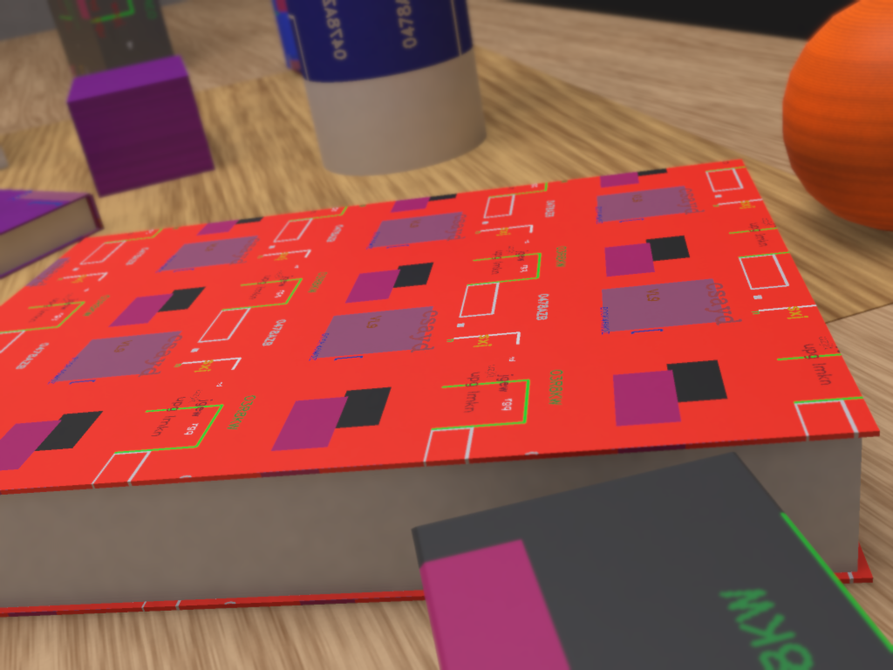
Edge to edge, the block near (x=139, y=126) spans 5.5 cm.
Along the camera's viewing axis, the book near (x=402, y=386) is 17.3 cm out.
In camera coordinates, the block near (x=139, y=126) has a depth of 43.6 cm.
